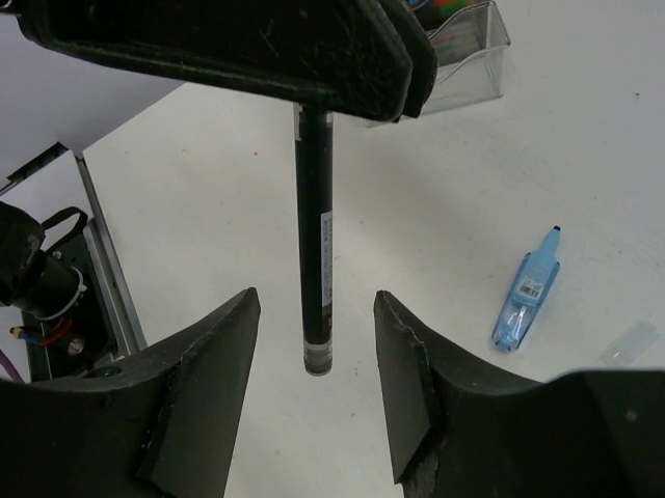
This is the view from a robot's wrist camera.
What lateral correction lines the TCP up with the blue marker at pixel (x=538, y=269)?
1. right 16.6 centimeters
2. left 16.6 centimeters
1.
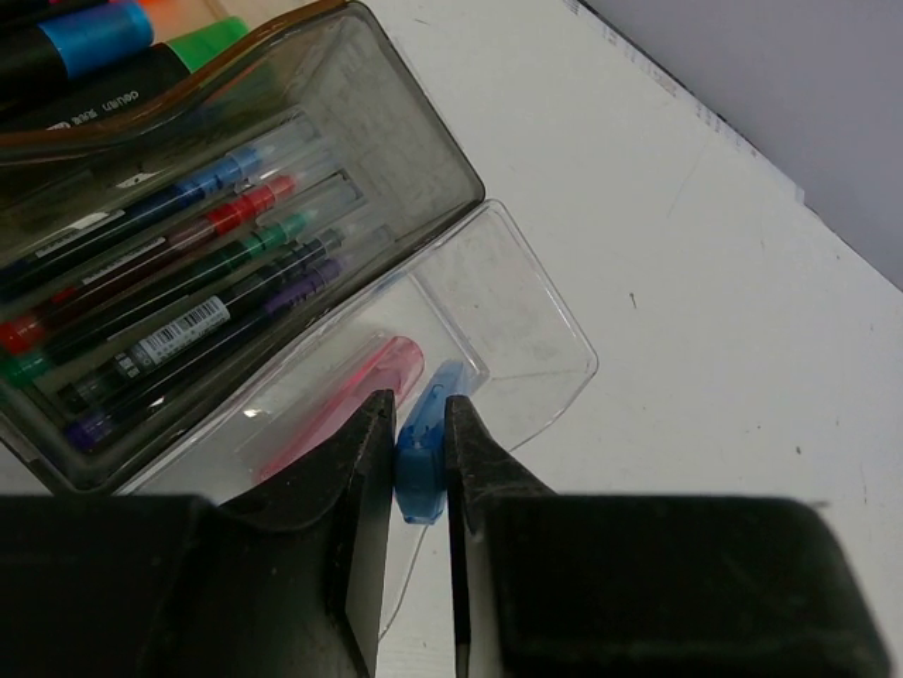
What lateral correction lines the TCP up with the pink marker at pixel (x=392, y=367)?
left 1.5 centimeters
